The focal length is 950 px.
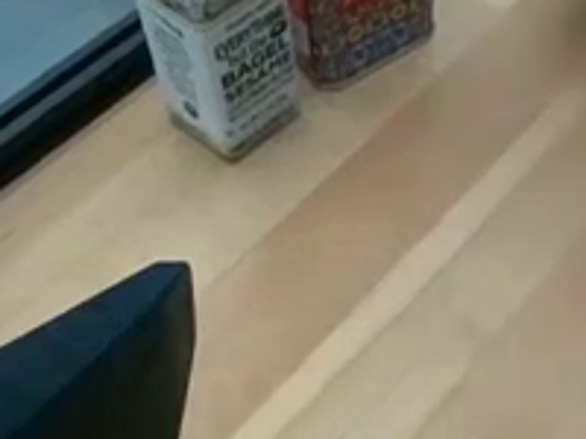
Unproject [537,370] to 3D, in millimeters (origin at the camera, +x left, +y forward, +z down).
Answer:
(-82, 317, 50)

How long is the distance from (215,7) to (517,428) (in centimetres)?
17.3

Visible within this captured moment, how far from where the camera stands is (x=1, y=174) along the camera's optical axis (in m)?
0.388

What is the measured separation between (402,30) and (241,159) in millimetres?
91

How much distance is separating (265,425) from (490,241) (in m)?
0.106

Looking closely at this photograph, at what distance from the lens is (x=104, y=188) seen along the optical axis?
384 millimetres

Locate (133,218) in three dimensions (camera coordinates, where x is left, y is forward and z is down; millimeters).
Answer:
(61, 374, -1)

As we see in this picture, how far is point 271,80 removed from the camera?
14.50 inches

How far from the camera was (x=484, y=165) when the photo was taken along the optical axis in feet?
1.217

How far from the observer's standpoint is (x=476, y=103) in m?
0.391

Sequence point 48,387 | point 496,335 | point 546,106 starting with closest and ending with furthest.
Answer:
point 48,387, point 496,335, point 546,106

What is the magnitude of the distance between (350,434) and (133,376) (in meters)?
0.230

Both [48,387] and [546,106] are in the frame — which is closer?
[48,387]

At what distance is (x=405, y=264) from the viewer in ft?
1.140

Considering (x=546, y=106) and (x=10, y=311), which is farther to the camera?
(x=546, y=106)

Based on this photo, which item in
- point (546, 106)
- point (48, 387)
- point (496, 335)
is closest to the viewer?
point (48, 387)

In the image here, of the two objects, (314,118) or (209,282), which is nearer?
(209,282)

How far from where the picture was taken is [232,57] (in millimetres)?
346

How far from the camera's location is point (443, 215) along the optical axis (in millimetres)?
359

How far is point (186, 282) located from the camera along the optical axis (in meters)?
0.106

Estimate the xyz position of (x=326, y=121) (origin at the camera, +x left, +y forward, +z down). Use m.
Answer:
(-0.015, 0.394, -0.041)

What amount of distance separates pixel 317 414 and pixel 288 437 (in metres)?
0.012

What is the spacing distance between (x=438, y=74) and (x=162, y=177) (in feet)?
0.408
